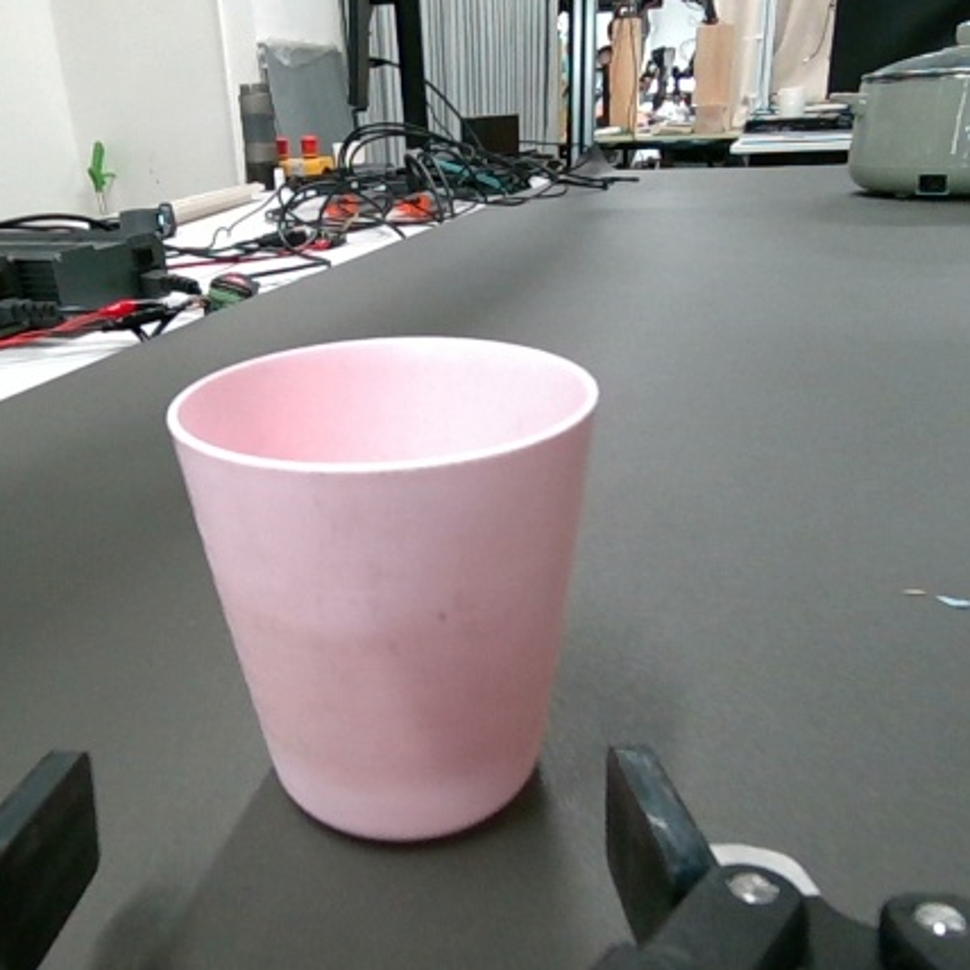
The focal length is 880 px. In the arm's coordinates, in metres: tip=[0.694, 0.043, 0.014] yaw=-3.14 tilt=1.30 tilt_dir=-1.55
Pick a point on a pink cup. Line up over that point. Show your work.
Pink cup: at (386, 488)
Where the gripper would land: (355, 807)
Error right in the picture ~ 0.012 m
Error up in the picture ~ -0.015 m (measured in the arm's xy plane; from this camera angle, the point appears above the landing spot)
Picture right, in the arm's axes = (cos(yaw), sin(yaw)) = (cos(-3.14), sin(-3.14)) = (-1.000, -0.002)
Picture up, in the arm's axes = (-sin(yaw), cos(yaw)) = (0.002, -1.000)
Move = error right * picture right + error up * picture up = 0.012 * (-1.000, -0.002) + (-0.015) * (0.002, -1.000) = (-0.012, 0.015) m
Target = tip + move = (0.694, 0.043) + (-0.012, 0.015) = (0.682, 0.058) m
Distance to move = sqrt((-0.012)**2 + 0.015**2) = 0.019 m
Lined up before the move (within 0.02 m)? 0.019 < 0.02, so yes
